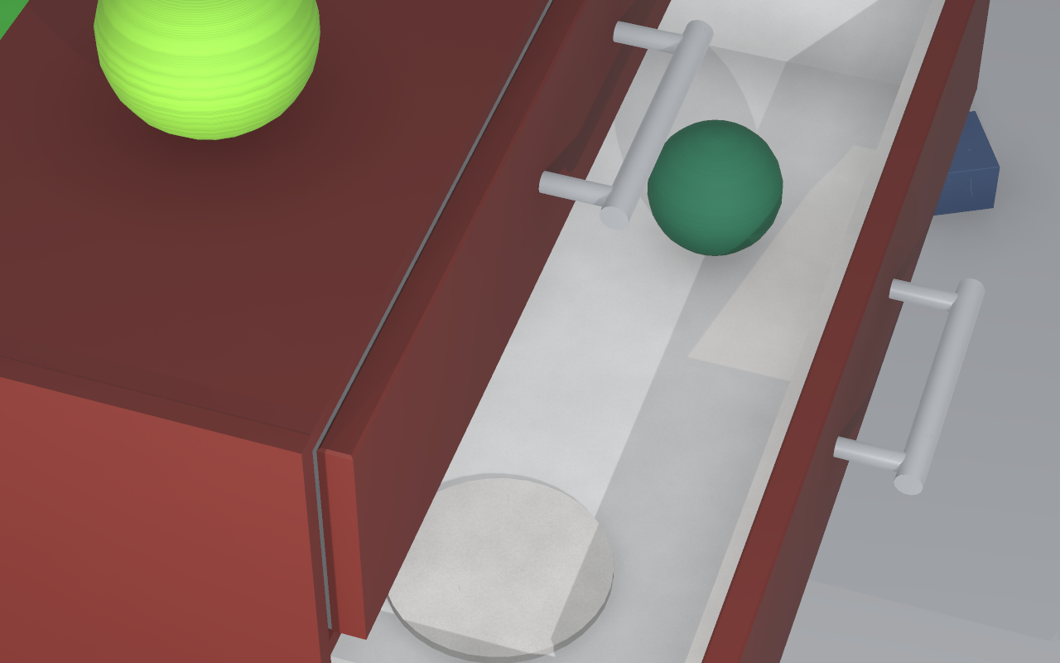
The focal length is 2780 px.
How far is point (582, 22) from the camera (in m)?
1.000
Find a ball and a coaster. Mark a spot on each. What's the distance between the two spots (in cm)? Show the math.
Ball: at (715, 187), depth ≈ 113.7 cm
Coaster: at (503, 572), depth ≈ 105.2 cm
Gap in the image plane ≈ 17.3 cm
Depth gap = 113.7 - 105.2 = 8.5 cm
Straight-line distance = sqrt(gap in the image plane^2 + depth gap^2) = sqrt(17.3^2 + 8.5^2) = 19.3 cm
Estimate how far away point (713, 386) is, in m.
1.125
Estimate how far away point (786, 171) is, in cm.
121.4
